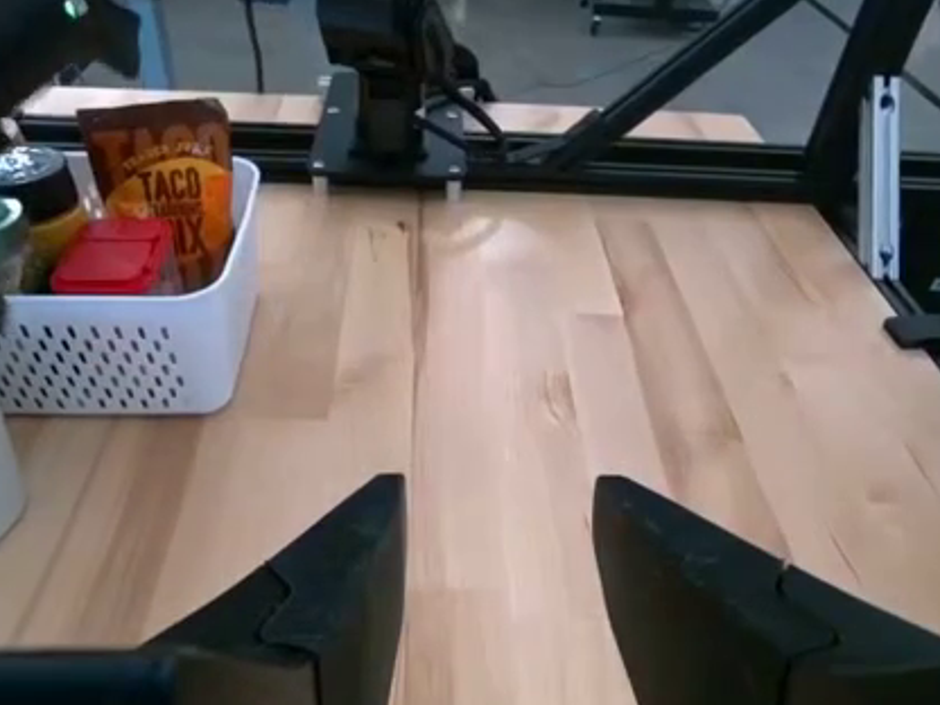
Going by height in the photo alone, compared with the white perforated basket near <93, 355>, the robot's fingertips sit lower.
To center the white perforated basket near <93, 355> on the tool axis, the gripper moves 18.0 cm to the left and 5.3 cm down.
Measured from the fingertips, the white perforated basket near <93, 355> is 30.9 cm away.
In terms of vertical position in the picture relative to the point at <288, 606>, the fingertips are further up.
